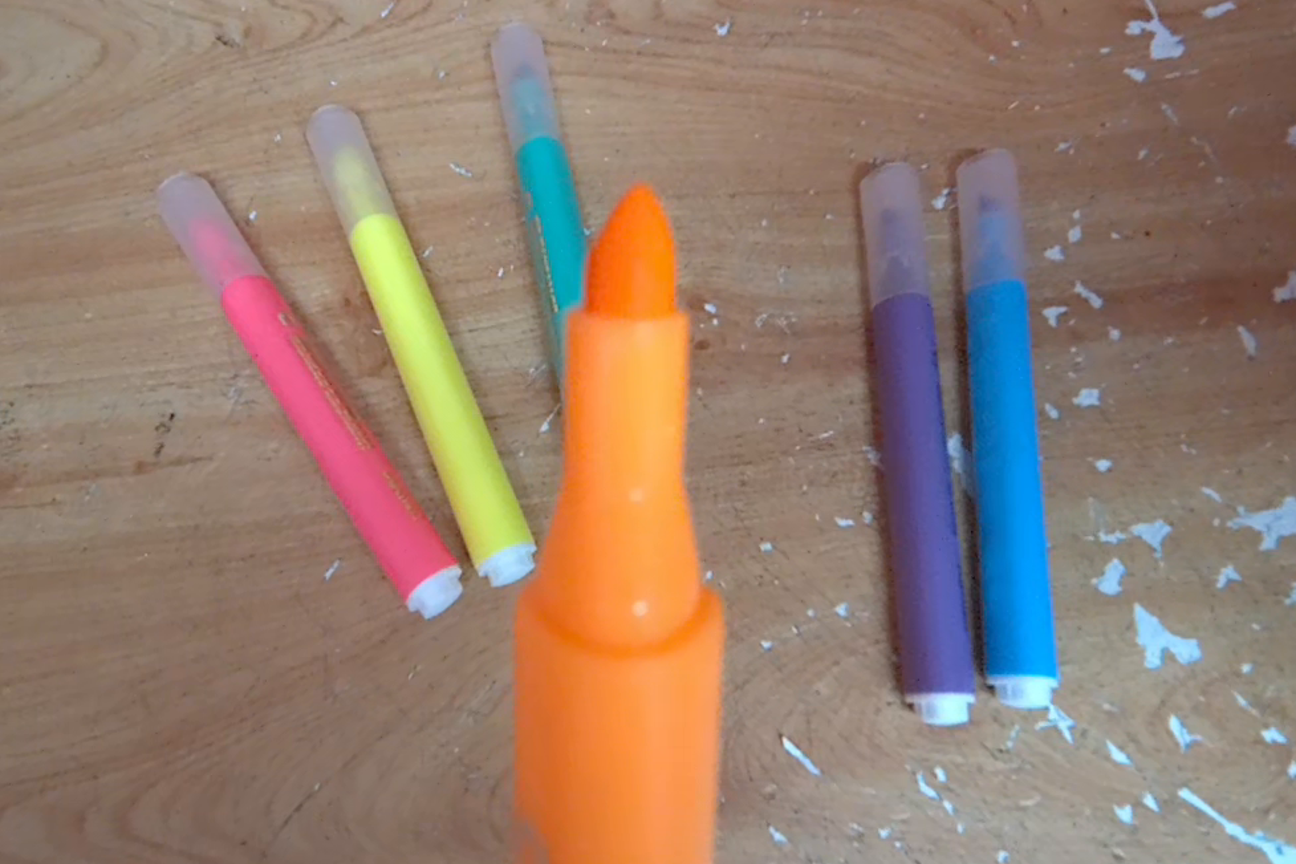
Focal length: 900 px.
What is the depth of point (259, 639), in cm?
22.5
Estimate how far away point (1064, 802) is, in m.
0.209
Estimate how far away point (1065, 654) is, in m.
0.218
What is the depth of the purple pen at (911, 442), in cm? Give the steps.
Physical size: about 13.5 cm
Opposite edges: (880, 167), (943, 725)
Size in the image = sqrt((943 - 880)^2 + (725 - 167)^2) = 562 px
Distance from the camera = focal length * physical size / size in the image = 900 * 13.5 / 562 = 21.6 cm
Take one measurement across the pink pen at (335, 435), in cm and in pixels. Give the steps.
Physical size: about 13.6 cm
Opposite edges: (169, 180), (447, 607)
Size in the image = sqrt((447 - 169)^2 + (607 - 180)^2) = 510 px
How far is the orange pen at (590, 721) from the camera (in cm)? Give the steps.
Physical size: about 1.4 cm
Opposite edges: (516, 721), (719, 721)
Size in the image = 719 - 516 = 203 px
Distance from the camera = focal length * physical size / size in the image = 900 * 1.4 / 203 = 6.2 cm
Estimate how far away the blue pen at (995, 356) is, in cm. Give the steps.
Physical size: about 13.4 cm
Opposite edges: (980, 154), (1023, 707)
Size in the image = sqrt((1023 - 980)^2 + (707 - 154)^2) = 555 px
Distance from the camera = focal length * physical size / size in the image = 900 * 13.4 / 555 = 21.7 cm
